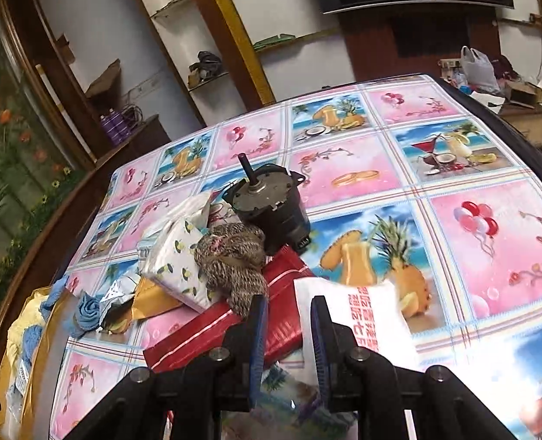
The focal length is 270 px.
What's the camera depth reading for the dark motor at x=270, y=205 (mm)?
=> 207 mm
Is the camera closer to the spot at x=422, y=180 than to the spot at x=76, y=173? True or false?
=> true
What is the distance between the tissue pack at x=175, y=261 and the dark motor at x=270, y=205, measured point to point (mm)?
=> 84 mm
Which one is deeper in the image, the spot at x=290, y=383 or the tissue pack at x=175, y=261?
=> the tissue pack at x=175, y=261
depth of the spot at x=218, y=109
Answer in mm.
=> 1497 mm
